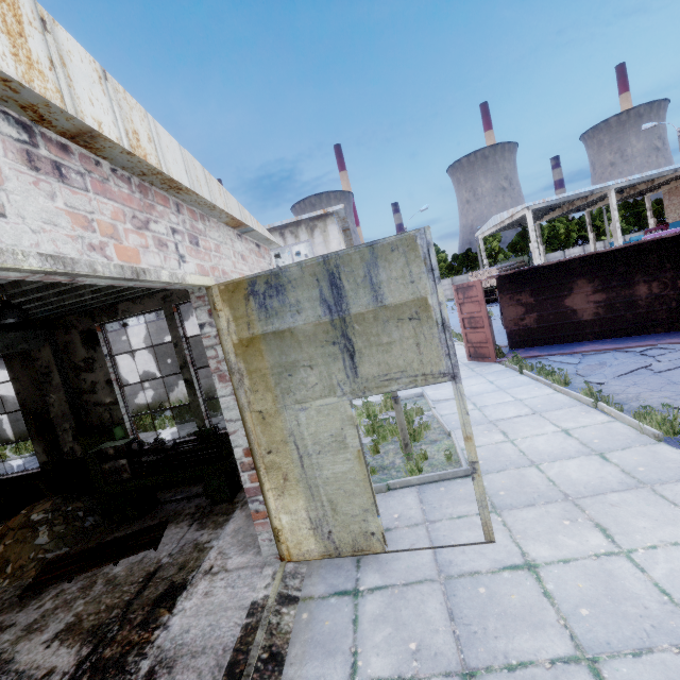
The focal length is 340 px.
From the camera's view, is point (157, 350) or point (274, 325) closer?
point (274, 325)

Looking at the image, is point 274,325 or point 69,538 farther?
point 69,538

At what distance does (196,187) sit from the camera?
3979mm

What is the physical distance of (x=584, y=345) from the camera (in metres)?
11.5

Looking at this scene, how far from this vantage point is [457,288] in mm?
12906

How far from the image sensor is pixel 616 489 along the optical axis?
4.70 m

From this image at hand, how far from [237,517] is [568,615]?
496 centimetres

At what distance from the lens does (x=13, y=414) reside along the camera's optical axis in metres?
19.7

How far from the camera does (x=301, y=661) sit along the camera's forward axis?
3391 mm

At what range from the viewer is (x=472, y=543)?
13.7 feet

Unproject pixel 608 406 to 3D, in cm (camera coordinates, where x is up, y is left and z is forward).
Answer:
(-133, -538, 682)

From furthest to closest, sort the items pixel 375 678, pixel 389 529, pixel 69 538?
pixel 69 538
pixel 389 529
pixel 375 678

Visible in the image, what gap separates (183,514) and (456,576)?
5.25m

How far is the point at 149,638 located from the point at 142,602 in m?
0.72

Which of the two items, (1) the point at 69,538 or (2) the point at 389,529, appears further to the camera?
(1) the point at 69,538

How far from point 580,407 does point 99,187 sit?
895cm

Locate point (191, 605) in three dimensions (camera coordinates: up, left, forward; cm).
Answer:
(-337, 189, 432)

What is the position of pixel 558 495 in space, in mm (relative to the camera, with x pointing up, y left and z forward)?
(-2218, -3111, 4844)

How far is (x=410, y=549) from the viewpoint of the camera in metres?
4.32

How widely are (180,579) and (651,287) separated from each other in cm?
1440

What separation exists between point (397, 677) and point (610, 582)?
2314mm

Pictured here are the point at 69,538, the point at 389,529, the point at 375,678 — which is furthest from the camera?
the point at 69,538

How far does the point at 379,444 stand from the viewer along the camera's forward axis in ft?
25.9
